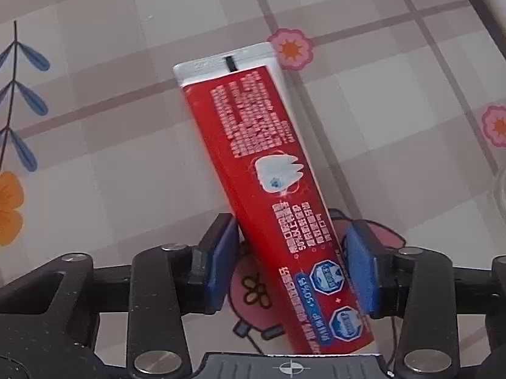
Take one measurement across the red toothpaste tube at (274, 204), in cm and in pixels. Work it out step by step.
Real size ≈ 2.7 cm
Edges: (238, 219), (317, 188)
Apparent size = √((317 − 238)² + (219 − 188)²) = 85 px
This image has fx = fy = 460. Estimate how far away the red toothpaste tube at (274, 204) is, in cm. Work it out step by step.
Depth = focal length × real size ÷ apparent size = 460 × 2.7 ÷ 85 = 14.6 cm
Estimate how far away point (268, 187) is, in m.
0.143
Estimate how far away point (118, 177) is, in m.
0.163
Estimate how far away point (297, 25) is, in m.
0.198
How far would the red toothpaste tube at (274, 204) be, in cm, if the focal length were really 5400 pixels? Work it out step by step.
Depth = focal length × real size ÷ apparent size = 5400 × 2.7 ÷ 85 = 171.5 cm
